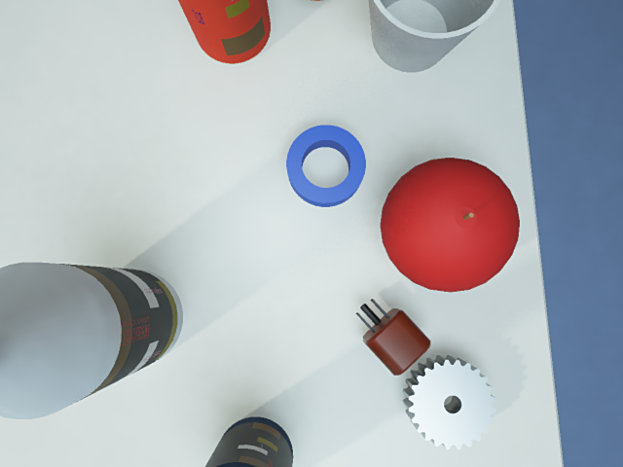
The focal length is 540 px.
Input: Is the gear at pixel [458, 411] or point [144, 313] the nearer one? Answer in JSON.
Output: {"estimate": "point [144, 313]"}
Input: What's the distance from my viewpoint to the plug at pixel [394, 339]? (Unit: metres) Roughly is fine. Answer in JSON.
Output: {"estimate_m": 0.32}
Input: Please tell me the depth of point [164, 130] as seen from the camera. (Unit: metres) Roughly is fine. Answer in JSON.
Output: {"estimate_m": 0.37}
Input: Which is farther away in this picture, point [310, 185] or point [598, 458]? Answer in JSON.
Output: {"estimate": "point [598, 458]"}
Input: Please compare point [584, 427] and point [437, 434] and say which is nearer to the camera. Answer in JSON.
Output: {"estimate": "point [437, 434]"}
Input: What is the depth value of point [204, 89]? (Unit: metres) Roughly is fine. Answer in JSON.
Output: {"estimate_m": 0.37}
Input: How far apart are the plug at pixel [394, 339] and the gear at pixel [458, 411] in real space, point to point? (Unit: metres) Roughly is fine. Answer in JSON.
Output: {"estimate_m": 0.06}
